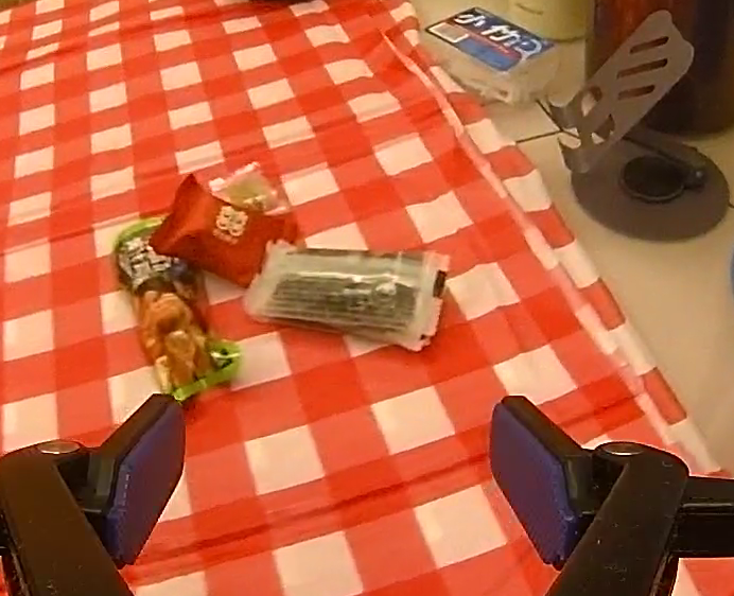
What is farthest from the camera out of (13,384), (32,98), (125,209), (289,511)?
(32,98)

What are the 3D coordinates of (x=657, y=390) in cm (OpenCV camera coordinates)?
(12.3, 4.1, 32.1)

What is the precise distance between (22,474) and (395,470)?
235 mm

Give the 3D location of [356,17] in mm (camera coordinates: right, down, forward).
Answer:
(-7, -210, 571)

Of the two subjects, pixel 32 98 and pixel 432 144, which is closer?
pixel 432 144

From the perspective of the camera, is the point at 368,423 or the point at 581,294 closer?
the point at 368,423

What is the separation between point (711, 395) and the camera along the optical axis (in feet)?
1.056

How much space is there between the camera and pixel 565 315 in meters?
0.357

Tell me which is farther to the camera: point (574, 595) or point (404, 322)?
point (404, 322)

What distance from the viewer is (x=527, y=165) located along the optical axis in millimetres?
430

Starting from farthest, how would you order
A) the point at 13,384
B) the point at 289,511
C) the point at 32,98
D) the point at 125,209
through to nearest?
the point at 32,98 > the point at 125,209 > the point at 13,384 > the point at 289,511

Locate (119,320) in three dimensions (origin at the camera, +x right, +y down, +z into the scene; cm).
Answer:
(-12.4, 1.3, 38.5)

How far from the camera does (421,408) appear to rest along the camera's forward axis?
333 mm

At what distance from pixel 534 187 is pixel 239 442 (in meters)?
0.207

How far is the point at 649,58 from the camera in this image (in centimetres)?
36.3

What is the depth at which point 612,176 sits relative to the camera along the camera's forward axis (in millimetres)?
422

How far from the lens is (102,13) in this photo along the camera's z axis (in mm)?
645

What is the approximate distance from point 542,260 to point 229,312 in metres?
0.154

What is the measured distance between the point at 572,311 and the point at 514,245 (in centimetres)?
5.0

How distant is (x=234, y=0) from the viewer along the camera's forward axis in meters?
0.627

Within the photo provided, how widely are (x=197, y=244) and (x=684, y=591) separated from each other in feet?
0.877

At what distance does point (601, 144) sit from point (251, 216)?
0.177m

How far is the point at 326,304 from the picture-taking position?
356 mm
